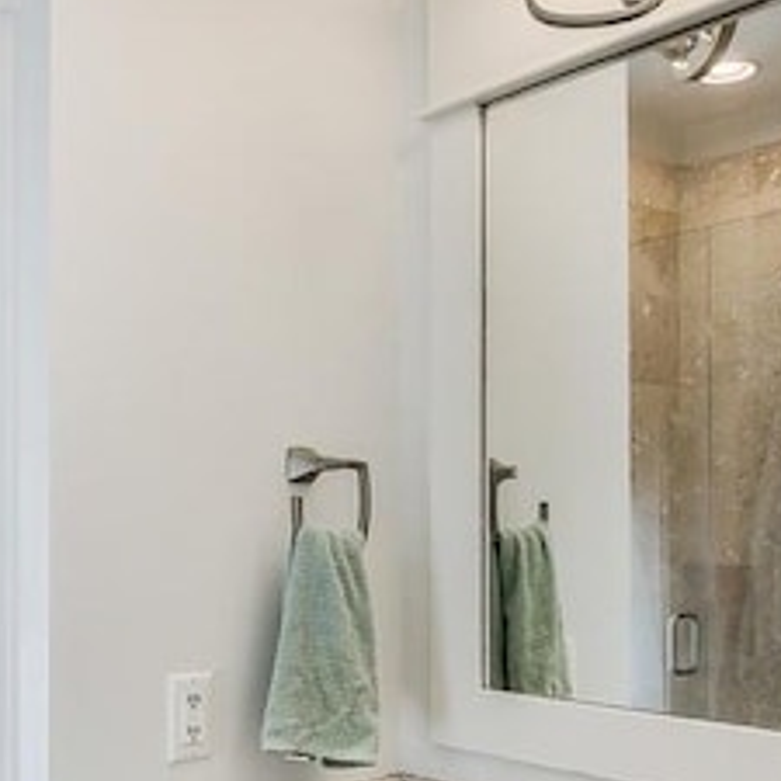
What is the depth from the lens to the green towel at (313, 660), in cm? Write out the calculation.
Opposite edges: (321, 525), (319, 763)
Actual span across the view ≈ 33.5 cm
Span in pixels = √((321 − 319)² + (763 − 525)²) = 238 px
Focal length ≈ 1140 px
Depth = focal length × actual span ÷ span in pixels = 1140 × 33.5 ÷ 238 = 160.5 cm
